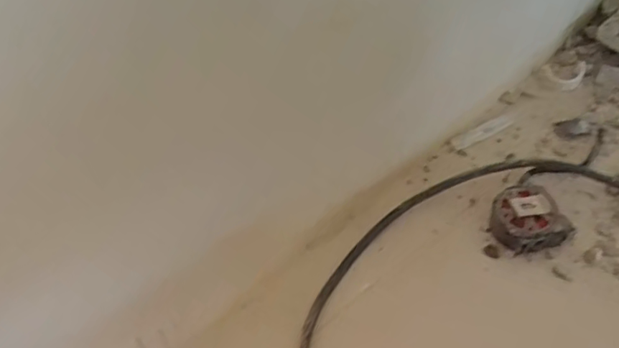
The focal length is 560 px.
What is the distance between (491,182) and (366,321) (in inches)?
8.22

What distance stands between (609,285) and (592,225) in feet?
0.215

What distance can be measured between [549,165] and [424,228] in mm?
147

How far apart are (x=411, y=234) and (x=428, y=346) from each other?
11.4 centimetres

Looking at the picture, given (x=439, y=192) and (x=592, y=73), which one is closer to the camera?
(x=439, y=192)

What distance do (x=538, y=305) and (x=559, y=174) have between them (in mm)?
152

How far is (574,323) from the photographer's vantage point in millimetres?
514

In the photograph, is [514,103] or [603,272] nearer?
[603,272]

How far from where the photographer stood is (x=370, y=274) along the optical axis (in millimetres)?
565

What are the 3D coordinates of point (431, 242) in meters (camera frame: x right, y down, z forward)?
(0.124, 0.070, 0.574)

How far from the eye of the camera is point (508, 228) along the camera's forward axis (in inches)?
21.53

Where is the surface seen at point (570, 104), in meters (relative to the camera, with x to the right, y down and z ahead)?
(0.308, -0.082, 0.665)

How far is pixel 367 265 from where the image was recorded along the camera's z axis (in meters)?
0.570

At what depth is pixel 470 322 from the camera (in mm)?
524

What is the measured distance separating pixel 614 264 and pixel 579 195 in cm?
8.4

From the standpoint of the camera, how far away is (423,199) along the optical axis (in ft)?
1.935

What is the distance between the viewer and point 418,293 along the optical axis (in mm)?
544

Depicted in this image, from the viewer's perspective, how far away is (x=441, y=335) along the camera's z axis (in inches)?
20.55

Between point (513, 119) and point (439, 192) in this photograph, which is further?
point (513, 119)

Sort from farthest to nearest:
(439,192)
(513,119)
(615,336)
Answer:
(513,119), (439,192), (615,336)

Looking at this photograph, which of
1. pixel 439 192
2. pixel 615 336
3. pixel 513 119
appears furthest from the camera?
pixel 513 119

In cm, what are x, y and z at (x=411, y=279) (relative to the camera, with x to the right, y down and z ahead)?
(10.1, 10.3, 55.4)

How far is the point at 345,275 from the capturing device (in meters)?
0.571
